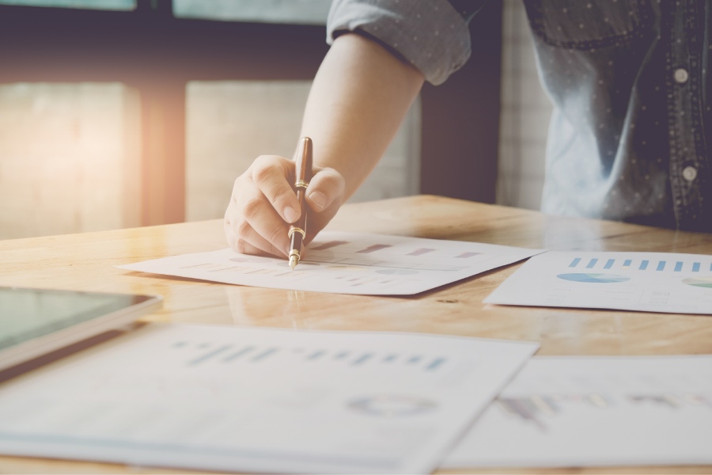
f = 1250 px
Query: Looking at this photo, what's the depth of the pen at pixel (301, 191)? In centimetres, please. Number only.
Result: 111.2
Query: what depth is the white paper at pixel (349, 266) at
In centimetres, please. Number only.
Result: 105.3
